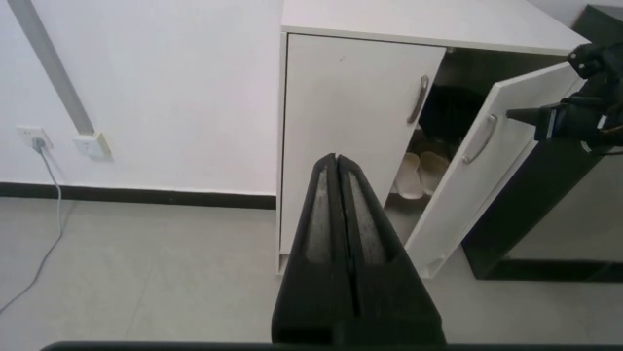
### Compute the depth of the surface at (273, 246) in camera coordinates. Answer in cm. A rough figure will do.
About 119cm.

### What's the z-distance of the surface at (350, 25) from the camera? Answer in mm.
The depth is 516mm.

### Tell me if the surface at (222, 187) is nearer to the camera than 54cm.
No

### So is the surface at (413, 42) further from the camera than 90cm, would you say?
No

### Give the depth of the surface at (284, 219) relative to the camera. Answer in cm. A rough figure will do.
86cm.

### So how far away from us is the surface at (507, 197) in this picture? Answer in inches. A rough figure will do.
Roughly 40in.

